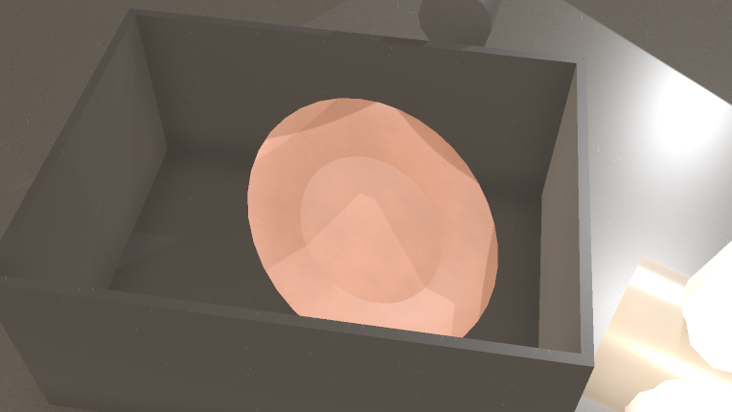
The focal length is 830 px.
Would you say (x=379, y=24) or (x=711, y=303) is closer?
(x=711, y=303)

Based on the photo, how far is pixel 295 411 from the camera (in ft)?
2.034

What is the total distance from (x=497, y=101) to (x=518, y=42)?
0.884 feet

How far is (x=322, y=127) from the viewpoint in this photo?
2.268ft

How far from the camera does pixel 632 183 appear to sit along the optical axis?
0.843m

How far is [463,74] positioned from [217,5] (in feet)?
1.379

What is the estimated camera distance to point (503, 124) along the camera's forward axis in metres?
0.765

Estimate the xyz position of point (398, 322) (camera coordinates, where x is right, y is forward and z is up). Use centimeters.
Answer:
(2.5, 65.2, -9.1)

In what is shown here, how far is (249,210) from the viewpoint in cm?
62.3

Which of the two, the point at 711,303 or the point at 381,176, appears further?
the point at 381,176

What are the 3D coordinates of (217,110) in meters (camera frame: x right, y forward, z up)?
(-0.144, 0.809, 0.092)

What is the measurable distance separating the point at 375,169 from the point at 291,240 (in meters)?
0.111

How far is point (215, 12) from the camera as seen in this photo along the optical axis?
1017 mm

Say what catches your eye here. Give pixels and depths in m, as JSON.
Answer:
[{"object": "plate", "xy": [372, 220], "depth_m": 0.687}]

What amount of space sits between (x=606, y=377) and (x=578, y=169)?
0.529 ft

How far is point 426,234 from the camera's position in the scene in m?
0.707

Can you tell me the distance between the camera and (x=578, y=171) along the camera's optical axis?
0.620 metres
